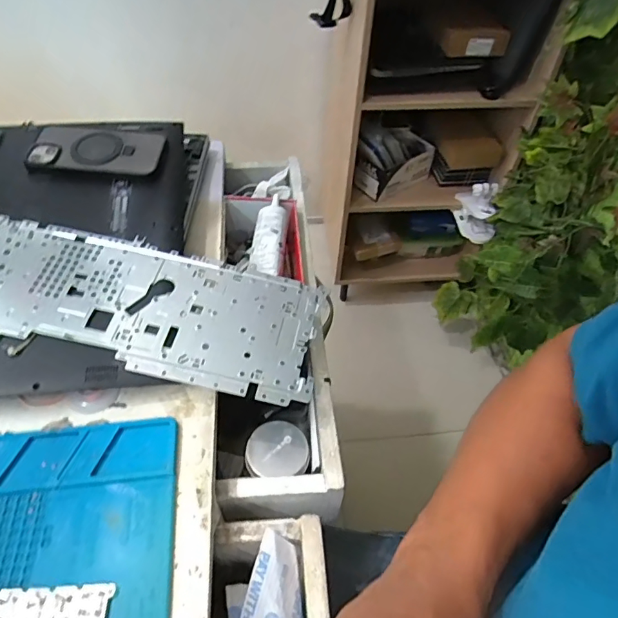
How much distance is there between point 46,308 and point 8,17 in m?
1.436

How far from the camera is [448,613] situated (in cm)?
26.6

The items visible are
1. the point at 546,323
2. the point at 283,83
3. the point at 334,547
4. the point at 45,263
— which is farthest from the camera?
the point at 283,83

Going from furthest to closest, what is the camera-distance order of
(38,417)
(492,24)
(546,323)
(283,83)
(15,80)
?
(15,80) > (283,83) > (546,323) > (492,24) > (38,417)

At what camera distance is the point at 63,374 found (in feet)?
1.317

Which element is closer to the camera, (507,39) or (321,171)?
(507,39)

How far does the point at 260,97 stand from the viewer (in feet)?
4.634

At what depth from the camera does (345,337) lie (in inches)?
55.98

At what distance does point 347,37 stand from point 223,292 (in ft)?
2.801

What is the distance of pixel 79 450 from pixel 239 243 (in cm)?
33.5

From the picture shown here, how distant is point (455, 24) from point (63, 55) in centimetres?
117.9

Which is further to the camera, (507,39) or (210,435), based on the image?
(507,39)

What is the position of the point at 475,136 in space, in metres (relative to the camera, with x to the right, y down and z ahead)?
(0.386, -0.402, 1.117)

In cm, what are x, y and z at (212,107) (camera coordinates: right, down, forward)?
(-30.5, -64.0, 150.5)

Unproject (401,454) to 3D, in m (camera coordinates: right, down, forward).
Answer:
(0.217, 0.340, 1.130)

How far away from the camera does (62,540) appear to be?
1.126ft

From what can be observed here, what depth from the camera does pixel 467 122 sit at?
108.5 cm

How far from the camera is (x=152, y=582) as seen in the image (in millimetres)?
328

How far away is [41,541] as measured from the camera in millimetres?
342

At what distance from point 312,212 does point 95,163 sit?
1.252m

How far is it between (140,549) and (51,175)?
410 millimetres

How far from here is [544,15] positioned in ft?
2.924

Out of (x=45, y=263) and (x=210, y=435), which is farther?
(x=45, y=263)
